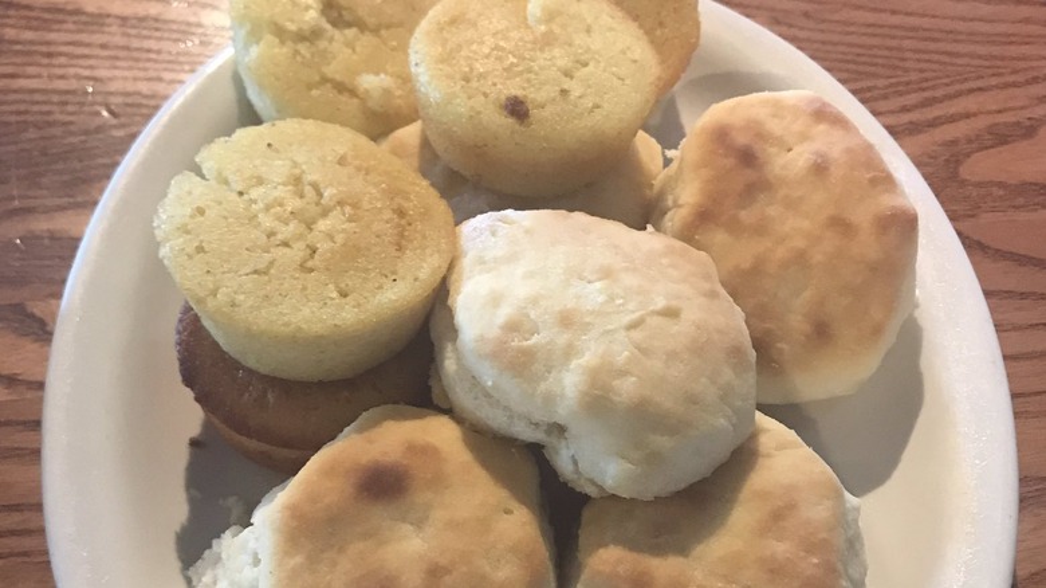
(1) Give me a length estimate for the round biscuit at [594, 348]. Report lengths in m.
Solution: Approximately 0.068 metres.
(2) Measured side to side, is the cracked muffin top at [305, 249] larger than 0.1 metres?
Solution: No.
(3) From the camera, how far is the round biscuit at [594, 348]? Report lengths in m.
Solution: Approximately 0.278 metres.
